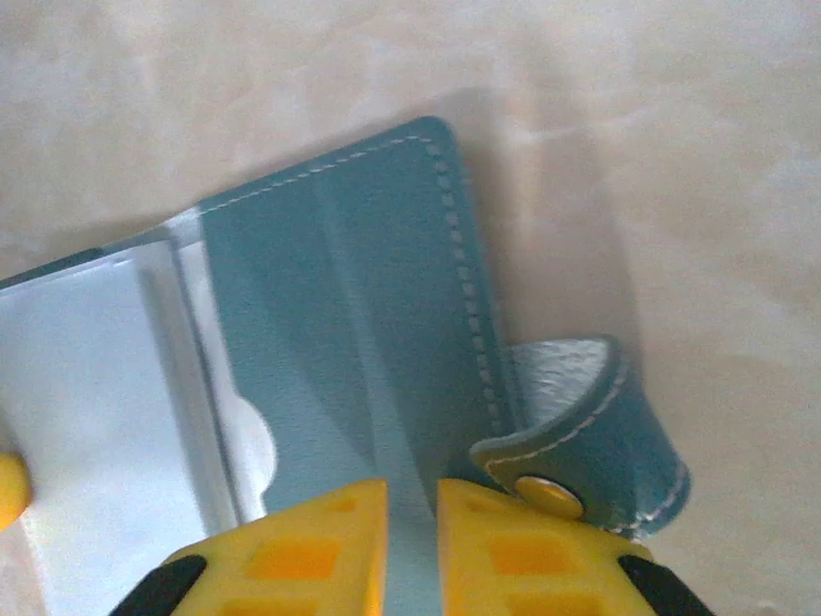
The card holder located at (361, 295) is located 4 cm from the end effector's fingertips.
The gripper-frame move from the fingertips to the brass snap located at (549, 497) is 2 cm to the right, 1 cm up and 1 cm back.
